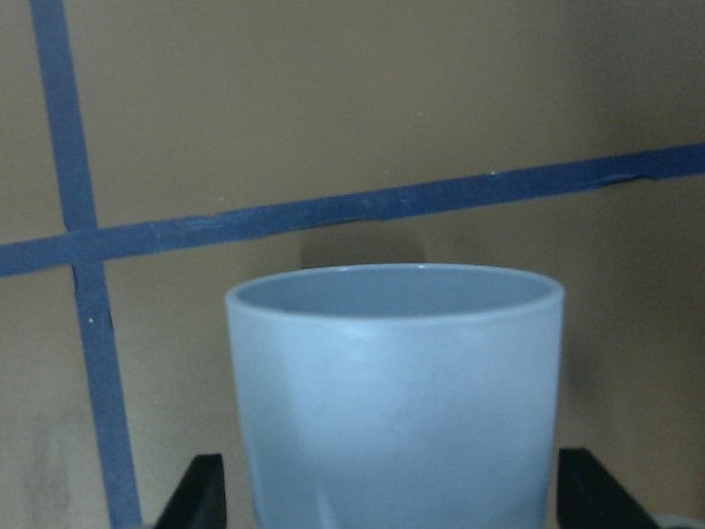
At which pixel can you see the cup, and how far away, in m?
[397, 407], 0.116 m

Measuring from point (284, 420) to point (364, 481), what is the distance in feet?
0.07

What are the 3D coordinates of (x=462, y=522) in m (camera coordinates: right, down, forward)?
(0.025, 0.058, 0.124)

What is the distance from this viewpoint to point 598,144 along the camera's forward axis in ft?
0.59

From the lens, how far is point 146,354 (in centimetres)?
17.3

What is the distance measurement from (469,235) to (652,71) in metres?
0.08

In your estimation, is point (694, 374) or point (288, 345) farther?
point (694, 374)

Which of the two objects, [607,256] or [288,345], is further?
[607,256]

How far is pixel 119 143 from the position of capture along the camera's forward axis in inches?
6.80

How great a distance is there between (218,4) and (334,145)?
0.191 feet

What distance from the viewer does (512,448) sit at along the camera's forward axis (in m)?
0.13

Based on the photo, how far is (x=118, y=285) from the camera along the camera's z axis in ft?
0.57

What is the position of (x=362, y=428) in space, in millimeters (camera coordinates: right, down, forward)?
(2, 35, 116)

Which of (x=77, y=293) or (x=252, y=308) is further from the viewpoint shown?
(x=77, y=293)

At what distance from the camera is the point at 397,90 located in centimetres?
17.8

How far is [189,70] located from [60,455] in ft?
0.42

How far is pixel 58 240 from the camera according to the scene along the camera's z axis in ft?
0.56

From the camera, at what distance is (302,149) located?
0.577ft
